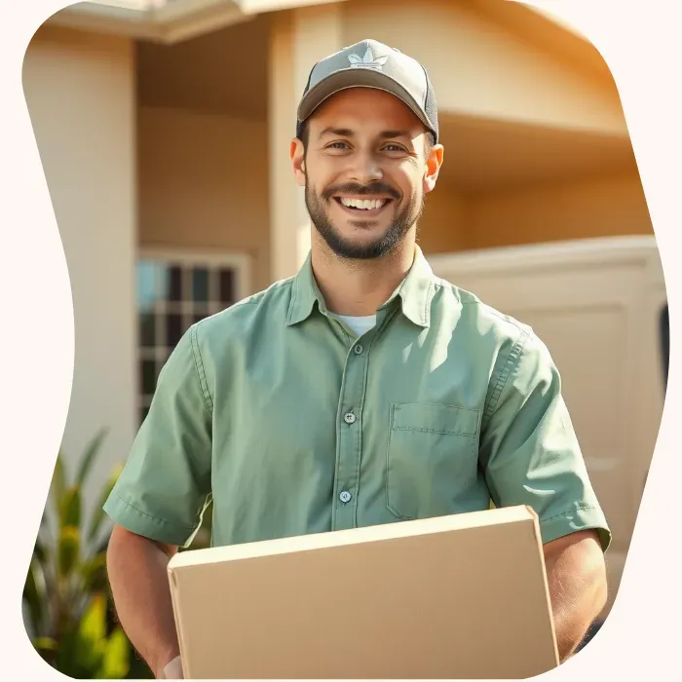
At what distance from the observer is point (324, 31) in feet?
16.7

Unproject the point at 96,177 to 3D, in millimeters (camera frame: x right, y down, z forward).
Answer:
(-1151, -770, 4809)

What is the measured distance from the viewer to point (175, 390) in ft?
6.07

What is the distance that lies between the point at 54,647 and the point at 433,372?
306 cm

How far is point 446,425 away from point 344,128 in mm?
559

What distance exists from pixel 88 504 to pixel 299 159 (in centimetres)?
375

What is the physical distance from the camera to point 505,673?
1.45m

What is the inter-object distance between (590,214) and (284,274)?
2.99m

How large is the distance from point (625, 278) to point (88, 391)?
2652mm

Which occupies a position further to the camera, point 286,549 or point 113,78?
point 113,78

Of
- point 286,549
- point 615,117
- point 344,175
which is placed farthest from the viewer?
point 615,117

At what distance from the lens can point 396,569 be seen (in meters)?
1.41

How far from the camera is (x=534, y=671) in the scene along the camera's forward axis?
4.77 ft

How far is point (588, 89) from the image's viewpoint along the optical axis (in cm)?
449

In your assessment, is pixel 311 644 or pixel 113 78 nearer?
pixel 311 644

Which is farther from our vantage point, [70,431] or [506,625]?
[70,431]

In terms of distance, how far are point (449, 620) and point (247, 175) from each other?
680 cm

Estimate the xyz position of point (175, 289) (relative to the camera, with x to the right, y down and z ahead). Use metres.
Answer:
(-1.26, -0.39, 7.79)

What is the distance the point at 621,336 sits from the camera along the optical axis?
182 inches

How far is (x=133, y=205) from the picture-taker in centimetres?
540

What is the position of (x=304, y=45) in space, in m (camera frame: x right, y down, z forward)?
(-0.18, -1.49, 5.13)

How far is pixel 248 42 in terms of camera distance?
19.0 ft

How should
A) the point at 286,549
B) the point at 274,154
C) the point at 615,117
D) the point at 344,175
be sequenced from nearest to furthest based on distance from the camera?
the point at 286,549 → the point at 344,175 → the point at 615,117 → the point at 274,154
